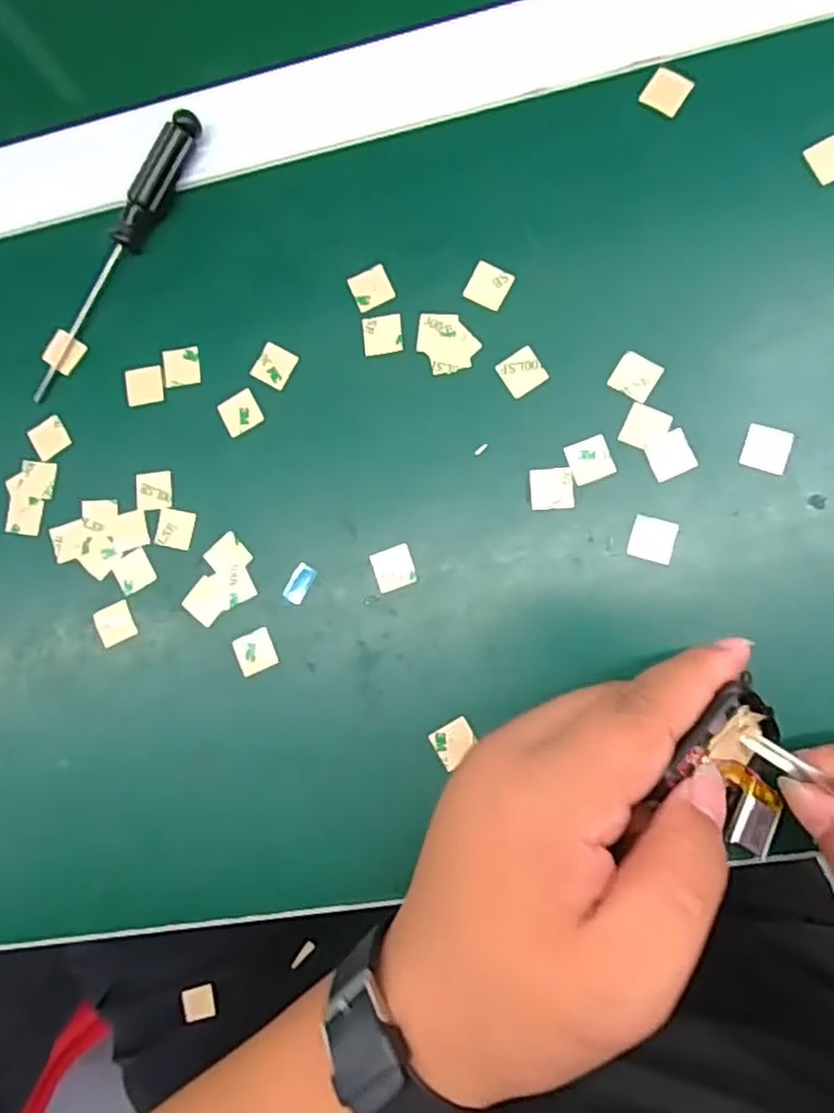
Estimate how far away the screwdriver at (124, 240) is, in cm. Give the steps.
Edges: (189, 109), (42, 400)
True size across the line of sight ≈ 13.5 cm
Apparent size = √((189 − 42)² + (400 − 109)²) = 326 px
Focal length ≈ 690 px
Distance = focal length × true size ÷ apparent size = 690 × 13.5 ÷ 326 = 28.6 cm
